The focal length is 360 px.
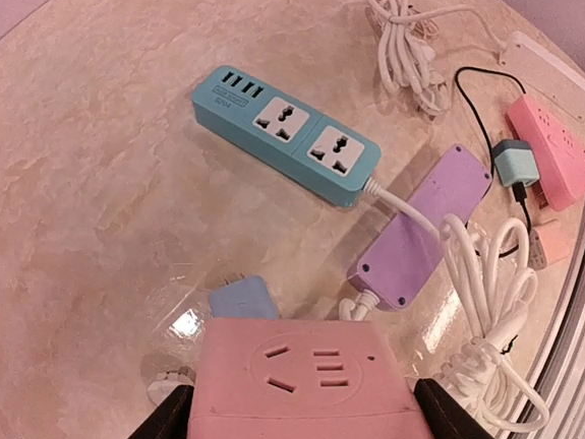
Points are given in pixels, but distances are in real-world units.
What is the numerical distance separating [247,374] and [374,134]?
10.93 inches

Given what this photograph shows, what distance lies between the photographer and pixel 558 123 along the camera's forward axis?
1.078ft

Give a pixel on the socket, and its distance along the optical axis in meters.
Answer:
[304,375], 0.089 meters

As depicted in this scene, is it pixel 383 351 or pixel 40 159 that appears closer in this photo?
pixel 383 351

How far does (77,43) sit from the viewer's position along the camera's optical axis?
12.47 inches

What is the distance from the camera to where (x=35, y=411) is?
0.688 ft

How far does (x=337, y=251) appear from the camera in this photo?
28.4 centimetres

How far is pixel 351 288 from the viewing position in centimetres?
27.6

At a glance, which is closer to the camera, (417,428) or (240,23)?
(417,428)

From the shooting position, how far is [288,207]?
0.29 metres

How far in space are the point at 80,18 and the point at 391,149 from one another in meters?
0.38

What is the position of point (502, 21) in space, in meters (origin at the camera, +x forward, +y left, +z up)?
(0.428, -0.319, 0.305)

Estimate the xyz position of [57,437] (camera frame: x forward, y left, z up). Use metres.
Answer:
(0.207, 0.189, -0.173)

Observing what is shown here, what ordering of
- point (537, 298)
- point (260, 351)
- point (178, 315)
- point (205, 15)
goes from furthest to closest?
1. point (205, 15)
2. point (537, 298)
3. point (178, 315)
4. point (260, 351)

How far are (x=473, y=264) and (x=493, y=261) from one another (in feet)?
0.06

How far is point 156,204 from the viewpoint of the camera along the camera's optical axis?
0.28 metres

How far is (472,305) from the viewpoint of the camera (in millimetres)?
189

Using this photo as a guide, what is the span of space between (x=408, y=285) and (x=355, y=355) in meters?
0.17
